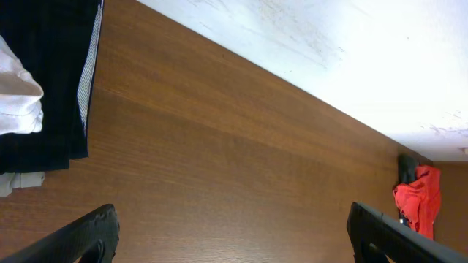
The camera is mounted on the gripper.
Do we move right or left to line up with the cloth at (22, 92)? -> Left.
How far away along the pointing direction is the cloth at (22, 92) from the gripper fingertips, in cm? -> 13 cm.
